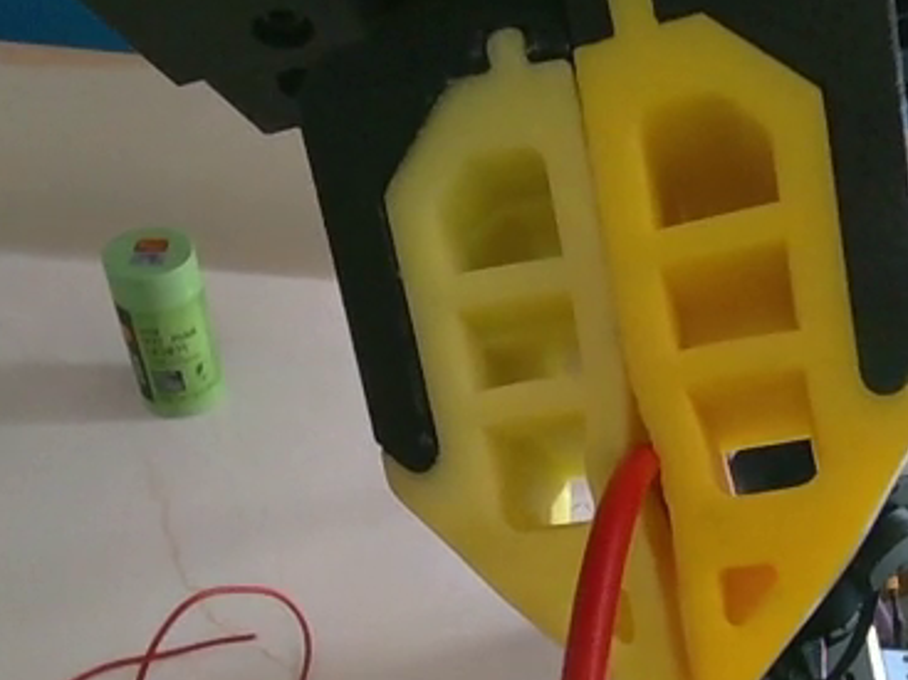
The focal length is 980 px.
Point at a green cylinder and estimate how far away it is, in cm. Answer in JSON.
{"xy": [154, 273], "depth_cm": 52.7}
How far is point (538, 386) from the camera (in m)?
0.089
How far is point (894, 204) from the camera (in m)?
0.078
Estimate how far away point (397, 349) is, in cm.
9.0
